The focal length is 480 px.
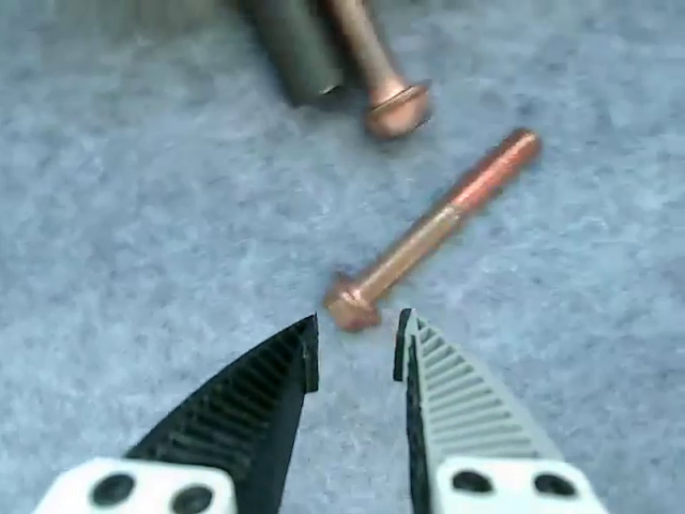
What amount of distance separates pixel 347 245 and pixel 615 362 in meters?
0.09

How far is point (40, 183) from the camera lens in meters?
0.14

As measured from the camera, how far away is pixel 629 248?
0.467ft

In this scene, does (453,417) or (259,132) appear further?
(259,132)

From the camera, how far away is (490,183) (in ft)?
0.43

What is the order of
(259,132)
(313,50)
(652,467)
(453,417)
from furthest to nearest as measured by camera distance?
(652,467)
(259,132)
(313,50)
(453,417)

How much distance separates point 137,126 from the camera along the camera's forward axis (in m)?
0.13

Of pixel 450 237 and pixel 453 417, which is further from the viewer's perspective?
pixel 450 237

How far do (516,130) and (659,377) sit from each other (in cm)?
9.5

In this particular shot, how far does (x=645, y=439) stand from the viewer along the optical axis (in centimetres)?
16.3

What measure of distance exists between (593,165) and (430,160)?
0.04 meters

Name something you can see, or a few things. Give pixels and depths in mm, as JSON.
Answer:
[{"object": "bolt", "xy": [429, 229], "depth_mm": 137}]

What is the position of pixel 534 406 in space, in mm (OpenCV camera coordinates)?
(63, 50, 160)

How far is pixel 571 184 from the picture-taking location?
0.14 m

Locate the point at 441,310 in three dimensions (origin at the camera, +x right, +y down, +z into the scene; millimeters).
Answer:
(31, 17, 150)

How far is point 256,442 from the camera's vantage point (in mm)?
85

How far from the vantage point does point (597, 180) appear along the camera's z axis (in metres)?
0.14
